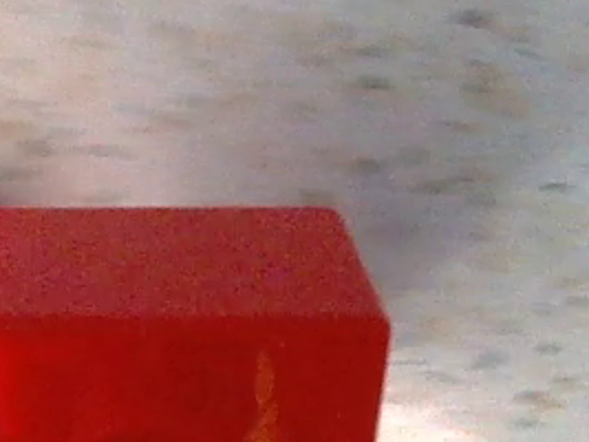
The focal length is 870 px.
The actual distance between pixel (373, 20) and pixel (144, 85) is close to 3 cm.
The estimated depth of pixel (36, 80) from the camera is 12 cm.
Comparing pixel (113, 219) and pixel (144, 85), the smaller distance from the camera belongs to pixel (113, 219).
Between pixel (545, 396) and pixel (217, 279), the greater distance from the camera belongs to pixel (545, 396).
Relative to the camera, pixel (373, 20) sits at a depth of 11 cm.
Seen from the camera, pixel (362, 171) lies at a depth of 12 cm.
The direct distance between pixel (36, 80) and pixel (362, 171) works out to 5 cm.
